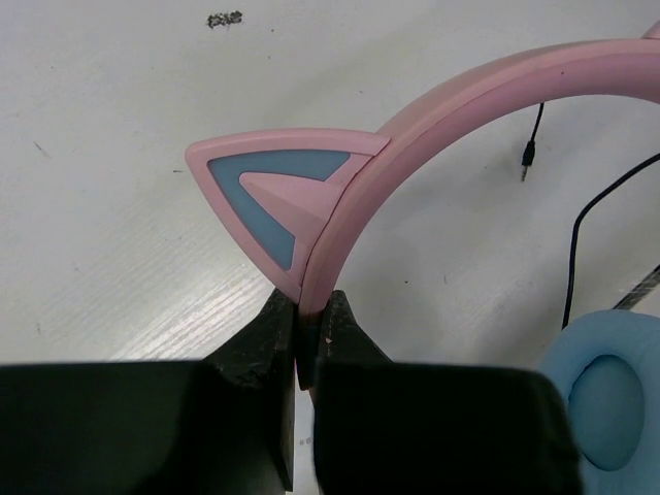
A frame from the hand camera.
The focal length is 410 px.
Of pixel 615,267 and the pink cat-eared headband seen at 454,113, the one farther from the camera is pixel 615,267.
In this image, the depth of pixel 63,257 is roughly 296 millimeters.
Between pixel 355,83 and pixel 463,95, the lens is nearest to pixel 463,95.
Comparing how far pixel 202,60 and pixel 157,397 are from the camera, the farther is pixel 202,60.
In camera coordinates, pixel 200,57 has a depth of 319 millimeters.
